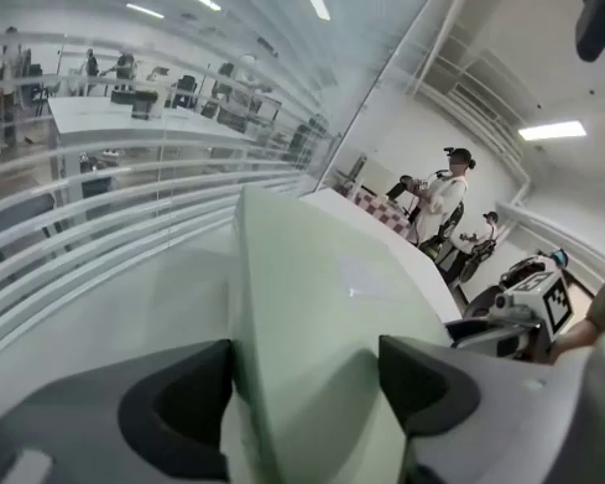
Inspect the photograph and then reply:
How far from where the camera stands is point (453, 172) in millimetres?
1310

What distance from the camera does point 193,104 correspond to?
0.474 feet

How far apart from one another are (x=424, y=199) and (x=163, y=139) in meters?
1.71

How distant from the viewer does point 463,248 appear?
2255 millimetres

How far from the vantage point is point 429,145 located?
9.036ft

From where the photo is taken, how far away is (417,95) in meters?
2.52

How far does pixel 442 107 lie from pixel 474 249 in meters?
2.42

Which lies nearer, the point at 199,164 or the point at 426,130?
the point at 199,164

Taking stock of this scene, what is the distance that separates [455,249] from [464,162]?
199.6cm

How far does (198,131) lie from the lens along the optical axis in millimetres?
171

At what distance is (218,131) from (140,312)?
22.3cm

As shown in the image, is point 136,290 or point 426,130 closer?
point 136,290

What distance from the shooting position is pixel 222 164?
238 millimetres

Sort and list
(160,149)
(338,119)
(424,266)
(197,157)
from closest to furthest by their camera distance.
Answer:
1. (160,149)
2. (197,157)
3. (338,119)
4. (424,266)

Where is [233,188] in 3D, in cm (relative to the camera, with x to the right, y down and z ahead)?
(-11.5, -8.9, 29.2)

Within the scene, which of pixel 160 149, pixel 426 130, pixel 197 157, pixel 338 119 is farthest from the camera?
pixel 426 130

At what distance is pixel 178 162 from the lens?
0.568ft

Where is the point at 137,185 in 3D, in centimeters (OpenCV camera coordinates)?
(-15.9, -5.7, 14.2)

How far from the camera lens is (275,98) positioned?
235 millimetres

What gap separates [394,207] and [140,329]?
64.41 inches

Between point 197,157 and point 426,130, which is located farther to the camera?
point 426,130

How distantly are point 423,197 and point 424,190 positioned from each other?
2.71 inches

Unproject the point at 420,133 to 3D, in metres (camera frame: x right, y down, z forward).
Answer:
(2.094, -1.968, 2.746)
